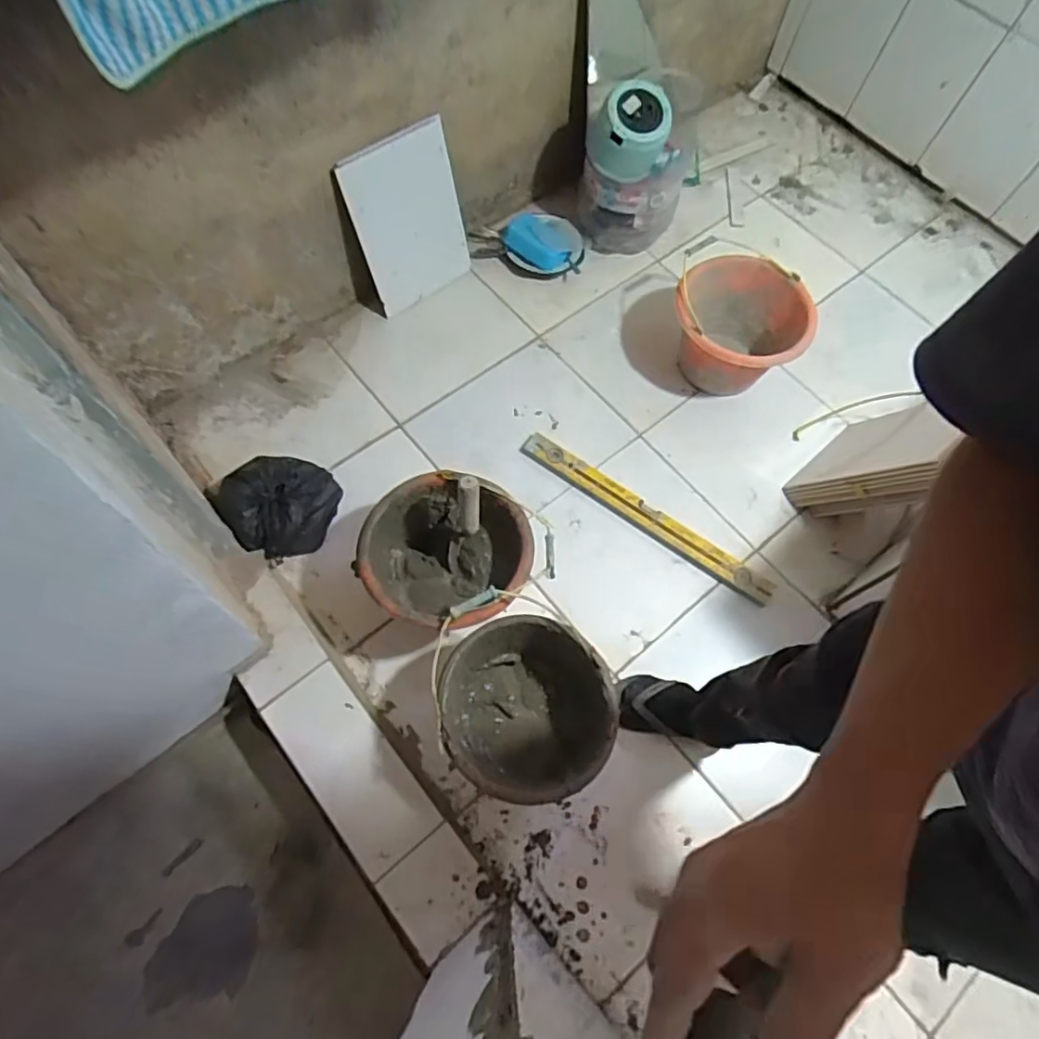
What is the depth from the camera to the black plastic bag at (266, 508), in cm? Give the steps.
Opposite edges: (205, 494), (343, 494)
Physical size across the line of sight ≈ 26.6 cm
Size in pixels = 343 - 205 = 138 px
Focal length ≈ 630 px
Distance = focal length * physical size / size in pixels = 630 * 26.6 / 138 = 121.4 cm
